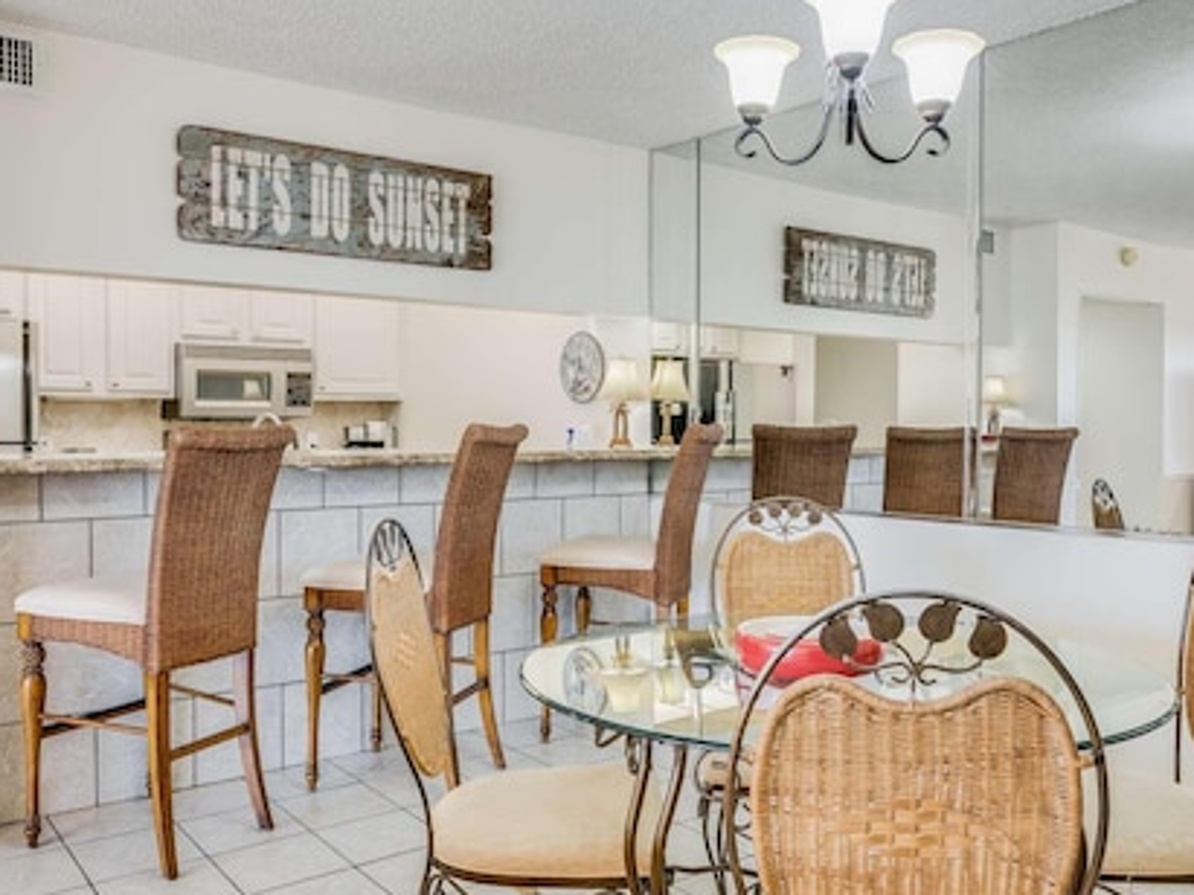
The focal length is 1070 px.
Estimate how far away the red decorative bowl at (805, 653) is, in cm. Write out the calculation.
Opposite edges: (734, 651), (883, 651)
Actual span ≈ 26.3 cm
Apparent span = 883 - 734 = 149 px
Distance = focal length × actual span / apparent span = 1070 × 26.3 / 149 = 188.9 cm
